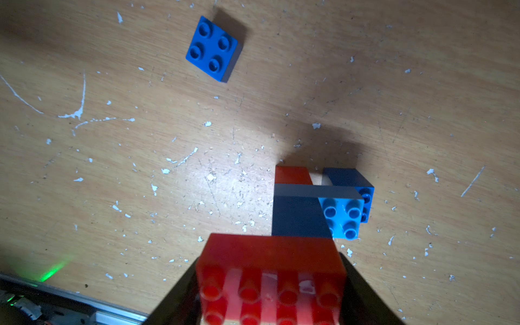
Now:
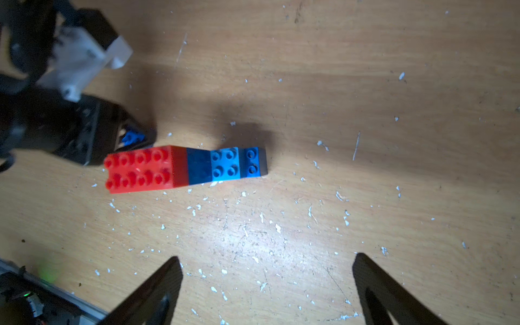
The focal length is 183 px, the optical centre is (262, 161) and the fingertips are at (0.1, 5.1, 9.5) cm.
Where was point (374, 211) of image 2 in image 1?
[459, 246]
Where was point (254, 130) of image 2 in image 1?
[347, 140]
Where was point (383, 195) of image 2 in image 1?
[475, 234]
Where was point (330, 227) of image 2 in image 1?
[407, 256]
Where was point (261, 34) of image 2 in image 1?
out of view
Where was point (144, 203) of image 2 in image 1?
[170, 211]
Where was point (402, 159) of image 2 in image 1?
[515, 202]
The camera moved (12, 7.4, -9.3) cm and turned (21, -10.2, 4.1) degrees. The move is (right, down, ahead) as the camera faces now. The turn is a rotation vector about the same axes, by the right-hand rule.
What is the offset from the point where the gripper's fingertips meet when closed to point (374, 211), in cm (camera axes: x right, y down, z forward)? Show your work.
In image 1: (459, 246)
Lens distortion: small
Corrected for the turn = (459, 246) rotated by (-21, 10.2, -4.1) degrees = (661, 374)
Shift in x = 661 - 374 = 287 px
Pixels from centre = 661 - 262 = 399 px
Depth = (focal length * move right - pixels from centre * move ahead) / shift = (183 * 12 - 399 * (-9.3)) / 287 = (2196 - (-3710.7)) / 287 = 5906.7 / 287 = 20.6 cm
Right of the camera ≈ 12.7 cm
Down from the camera ≈ 5.2 cm
Offset = (right, down, depth) - fingertips = (12.7, 5.2, 20.6) - (0.1, 5.1, 9.5) = (12.6, 0.1, 11.1) cm
Between the fingers? no
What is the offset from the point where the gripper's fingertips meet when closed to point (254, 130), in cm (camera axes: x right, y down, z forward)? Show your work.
In image 1: (347, 140)
Lens distortion: small
Corrected for the turn = (347, 140) rotated by (-21, 10.2, -4.1) degrees = (394, 201)
Shift in x = 394 - 254 = 140 px
Pixels from centre = 394 - 262 = 132 px
Depth = (focal length * move right - pixels from centre * move ahead) / shift = (183 * 12 - 132 * (-9.3)) / 140 = (2196 - (-1227.6)) / 140 = 3423.6 / 140 = 24.5 cm
Right of the camera ≈ -1.1 cm
Down from the camera ≈ -3.9 cm
Offset = (right, down, depth) - fingertips = (-1.1, -3.9, 24.5) - (0.1, 5.1, 9.5) = (-1.2, -9.0, 15.0) cm
Between the fingers? no
